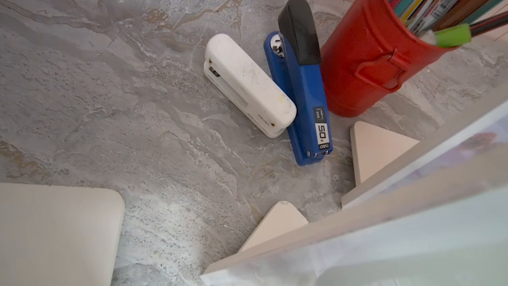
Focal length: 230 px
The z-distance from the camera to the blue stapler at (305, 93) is 21.9 cm.
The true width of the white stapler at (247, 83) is 4.3 cm.
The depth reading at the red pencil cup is 20.3 cm.
